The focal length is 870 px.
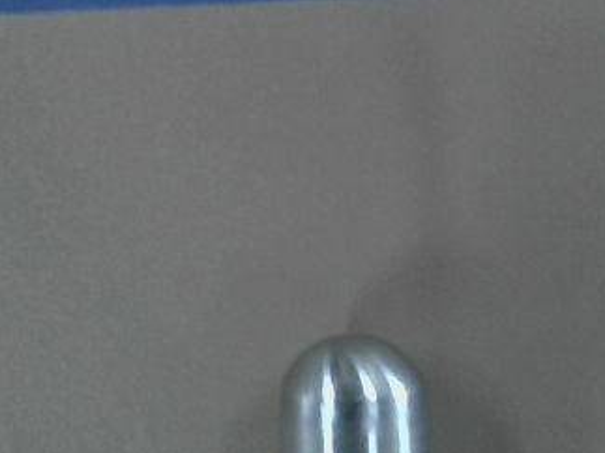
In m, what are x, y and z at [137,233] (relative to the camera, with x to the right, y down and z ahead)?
(-0.030, 0.001, 0.161)

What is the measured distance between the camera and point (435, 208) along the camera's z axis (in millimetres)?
156

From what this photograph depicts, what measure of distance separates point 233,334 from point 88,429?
0.034m

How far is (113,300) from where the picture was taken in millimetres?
163

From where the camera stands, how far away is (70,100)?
6.30 inches

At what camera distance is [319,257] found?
0.521 ft

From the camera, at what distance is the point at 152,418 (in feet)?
0.538

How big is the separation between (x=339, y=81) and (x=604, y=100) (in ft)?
0.150

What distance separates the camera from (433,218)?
15.6cm

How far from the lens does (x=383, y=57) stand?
0.508 feet

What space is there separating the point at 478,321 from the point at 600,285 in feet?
0.072

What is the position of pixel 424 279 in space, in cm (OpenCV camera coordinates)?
(2.2, 1.0, 15.7)

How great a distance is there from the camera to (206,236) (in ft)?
0.525

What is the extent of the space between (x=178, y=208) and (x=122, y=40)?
32mm

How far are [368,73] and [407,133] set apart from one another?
0.041ft

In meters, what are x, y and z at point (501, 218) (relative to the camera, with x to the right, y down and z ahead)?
(0.035, -0.001, 0.155)

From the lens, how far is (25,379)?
0.542 feet

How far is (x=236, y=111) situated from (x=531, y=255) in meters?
0.058
